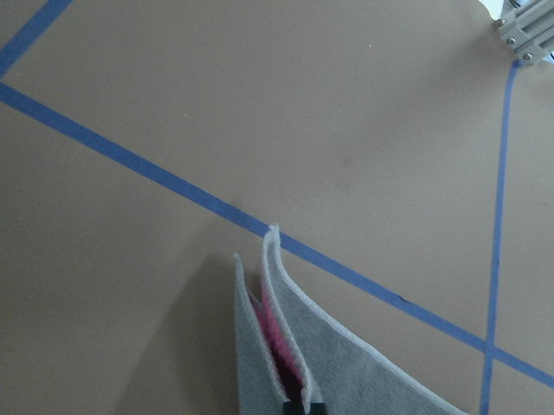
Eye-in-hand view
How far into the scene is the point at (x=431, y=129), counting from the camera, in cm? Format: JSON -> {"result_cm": 37}
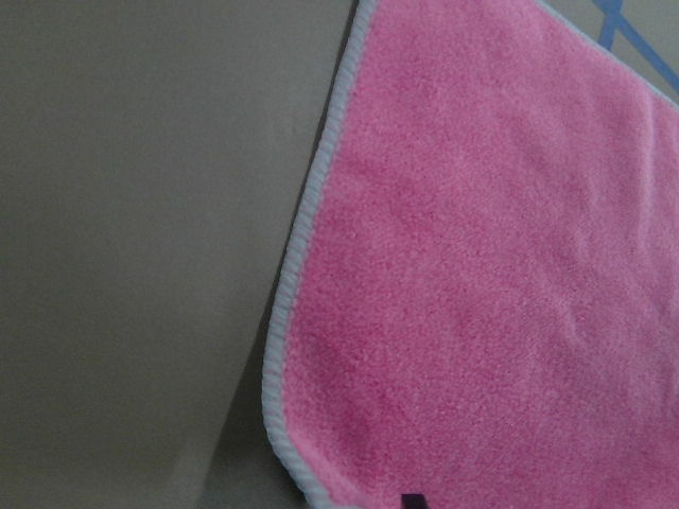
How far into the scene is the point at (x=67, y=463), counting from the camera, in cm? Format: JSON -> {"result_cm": 14}
